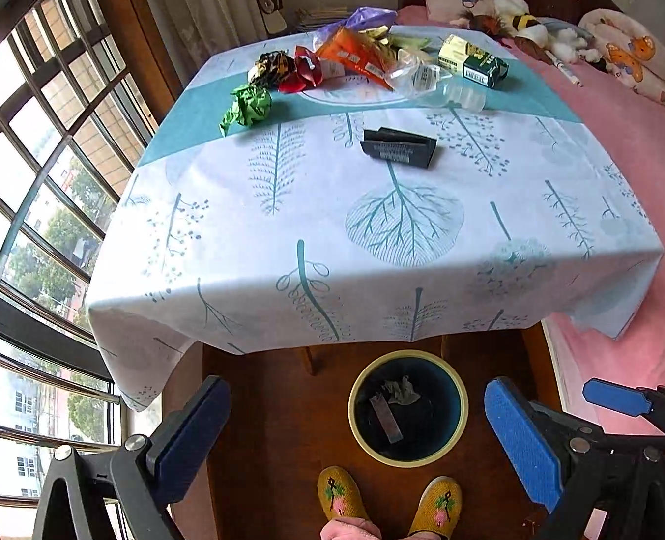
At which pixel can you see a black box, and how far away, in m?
[399, 149], 0.252 m

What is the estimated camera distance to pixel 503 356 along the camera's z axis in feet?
2.576

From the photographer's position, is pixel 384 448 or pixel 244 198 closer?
pixel 244 198

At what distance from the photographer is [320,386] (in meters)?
0.833

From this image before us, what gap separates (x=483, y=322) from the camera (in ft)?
1.034

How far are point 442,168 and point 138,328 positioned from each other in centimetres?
37.3

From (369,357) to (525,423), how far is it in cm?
81.6

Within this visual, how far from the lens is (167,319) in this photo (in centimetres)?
26.7

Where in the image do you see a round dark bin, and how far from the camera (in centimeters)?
(456, 394), 55.5 centimeters

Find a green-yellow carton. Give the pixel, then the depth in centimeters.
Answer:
(474, 61), 33.3 centimeters

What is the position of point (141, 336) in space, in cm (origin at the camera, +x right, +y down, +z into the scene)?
(-24.2, 7.8, 31.8)

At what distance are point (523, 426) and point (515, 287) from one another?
0.673ft

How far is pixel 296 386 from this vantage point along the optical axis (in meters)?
0.842

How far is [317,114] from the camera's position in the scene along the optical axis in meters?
0.338

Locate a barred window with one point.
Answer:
(36, 182)

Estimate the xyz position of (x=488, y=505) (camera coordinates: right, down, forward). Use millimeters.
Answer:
(433, 665, 575)

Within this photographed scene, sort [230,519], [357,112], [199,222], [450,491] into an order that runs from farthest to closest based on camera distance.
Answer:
1. [230,519]
2. [450,491]
3. [357,112]
4. [199,222]

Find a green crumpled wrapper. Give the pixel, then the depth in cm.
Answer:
(246, 108), 32.3 cm

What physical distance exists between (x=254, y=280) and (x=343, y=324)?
0.105m

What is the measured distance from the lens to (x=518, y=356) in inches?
30.57

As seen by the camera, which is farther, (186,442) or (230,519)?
(230,519)

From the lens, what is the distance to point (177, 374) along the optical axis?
65.0 cm

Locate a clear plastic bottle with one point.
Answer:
[466,97]
